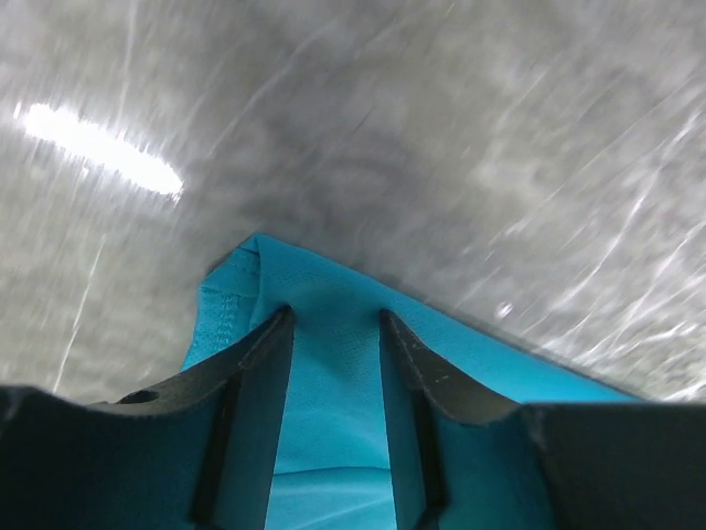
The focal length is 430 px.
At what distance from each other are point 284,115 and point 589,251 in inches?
4.91

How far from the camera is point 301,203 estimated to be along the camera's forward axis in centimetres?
13.2

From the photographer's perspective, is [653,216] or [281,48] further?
[653,216]

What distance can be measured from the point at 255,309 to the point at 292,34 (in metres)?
0.084

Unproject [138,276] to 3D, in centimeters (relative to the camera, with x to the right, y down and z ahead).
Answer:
(-6.6, 0.3, 13.4)

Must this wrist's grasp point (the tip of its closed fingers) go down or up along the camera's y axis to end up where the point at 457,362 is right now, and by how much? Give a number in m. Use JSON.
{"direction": "down", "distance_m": 0.021}

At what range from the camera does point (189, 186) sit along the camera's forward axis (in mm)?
123

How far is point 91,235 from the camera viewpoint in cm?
12.4

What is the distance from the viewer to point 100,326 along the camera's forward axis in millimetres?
140

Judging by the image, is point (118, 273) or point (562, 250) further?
point (562, 250)

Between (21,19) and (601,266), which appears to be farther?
(601,266)

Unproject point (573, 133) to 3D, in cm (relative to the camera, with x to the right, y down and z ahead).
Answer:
(7.1, -4.3, 13.8)

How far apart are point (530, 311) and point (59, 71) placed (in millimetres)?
173

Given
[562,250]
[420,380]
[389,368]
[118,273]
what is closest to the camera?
[420,380]

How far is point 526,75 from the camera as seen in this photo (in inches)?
4.94

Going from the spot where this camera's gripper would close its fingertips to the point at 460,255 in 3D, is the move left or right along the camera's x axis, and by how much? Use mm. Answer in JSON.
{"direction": "right", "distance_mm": 45}

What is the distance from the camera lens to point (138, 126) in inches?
4.42

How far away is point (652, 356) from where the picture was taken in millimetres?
207

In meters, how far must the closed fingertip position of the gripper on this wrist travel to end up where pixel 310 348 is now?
0.018

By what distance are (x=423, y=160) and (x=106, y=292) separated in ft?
0.351

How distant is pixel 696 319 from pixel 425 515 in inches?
7.83

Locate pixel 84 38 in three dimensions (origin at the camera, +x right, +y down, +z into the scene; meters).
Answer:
(-0.063, -0.054, 0.100)

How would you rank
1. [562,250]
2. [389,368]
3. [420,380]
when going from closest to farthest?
[420,380]
[389,368]
[562,250]

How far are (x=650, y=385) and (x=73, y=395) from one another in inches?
10.33

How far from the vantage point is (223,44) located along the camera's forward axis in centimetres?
10.7

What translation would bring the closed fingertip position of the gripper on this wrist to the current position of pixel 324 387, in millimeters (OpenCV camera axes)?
(-5, 29, 22)

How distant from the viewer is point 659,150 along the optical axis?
14.8 centimetres
